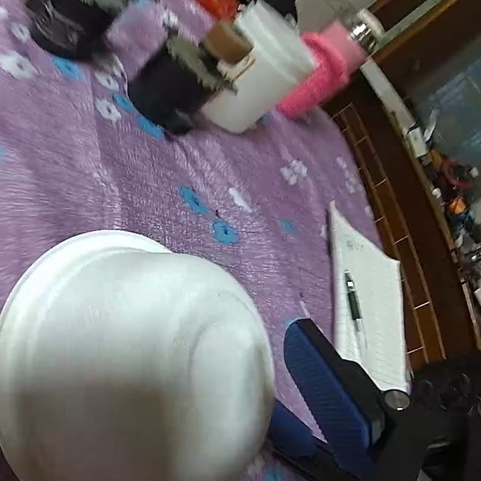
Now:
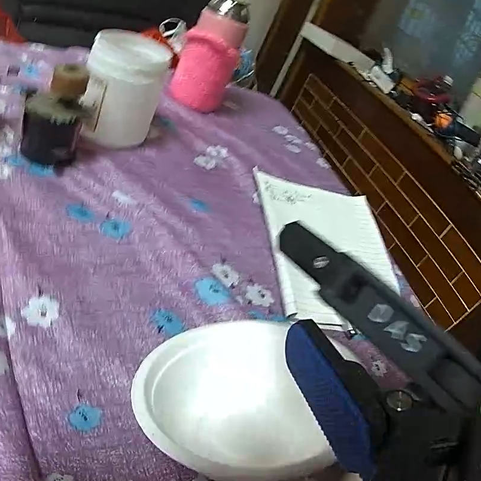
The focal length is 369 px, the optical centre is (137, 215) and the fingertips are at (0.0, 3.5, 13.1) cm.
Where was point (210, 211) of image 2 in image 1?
[295, 236]
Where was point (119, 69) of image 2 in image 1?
[279, 57]
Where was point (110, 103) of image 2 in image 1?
[245, 83]
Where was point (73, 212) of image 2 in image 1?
[187, 197]
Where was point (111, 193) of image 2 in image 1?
[227, 189]
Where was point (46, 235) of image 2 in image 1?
[159, 219]
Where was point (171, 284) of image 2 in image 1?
[263, 313]
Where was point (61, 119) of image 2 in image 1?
[207, 83]
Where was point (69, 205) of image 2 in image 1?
[182, 187]
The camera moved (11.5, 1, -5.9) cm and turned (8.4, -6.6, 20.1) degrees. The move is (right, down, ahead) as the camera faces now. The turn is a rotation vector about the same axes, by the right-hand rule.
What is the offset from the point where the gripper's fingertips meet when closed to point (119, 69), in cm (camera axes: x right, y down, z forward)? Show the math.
In image 1: (279, 57)
Lens distortion: large, but it has little effect on this depth
With the camera's turn undone = (279, 57) rotated by (-8.4, 6.6, -20.1) degrees = (265, 67)
Shift in x = 265 - 119 = 146 px
Pixels from centre = 265 - 137 = 128 px
Depth = (focal length * move right - pixels from centre * move ahead) / shift = (369 * 11.5 - 128 * (-5.9)) / 146 = (4243.5 - (-755.2)) / 146 = 4998.7 / 146 = 34.2 cm
Right of the camera: about -1.7 cm
Down from the camera: about -14.4 cm
Offset = (right, down, depth) - fingertips = (-1.7, -14.4, 34.2) - (0.0, 3.5, 13.1) = (-1.7, -17.9, 21.1) cm
Is that point where the fingertips would close? no
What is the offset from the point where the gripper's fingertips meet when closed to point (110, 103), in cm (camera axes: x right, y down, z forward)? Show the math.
In image 1: (245, 83)
Lens distortion: large, but it has little effect on this depth
With the camera's turn undone = (245, 83) rotated by (-8.4, 6.6, -20.1) degrees = (243, 102)
Shift in x = 243 - 110 = 133 px
Pixels from centre = 243 - 137 = 106 px
Depth = (focal length * move right - pixels from centre * move ahead) / shift = (369 * 11.5 - 106 * (-5.9)) / 133 = (4243.5 - (-625.4)) / 133 = 4868.9 / 133 = 36.6 cm
Right of the camera: about -2.7 cm
Down from the camera: about -11.5 cm
Offset = (right, down, depth) - fingertips = (-2.7, -11.5, 36.6) - (0.0, 3.5, 13.1) = (-2.7, -15.0, 23.5) cm
Is that point where the fingertips would close? no
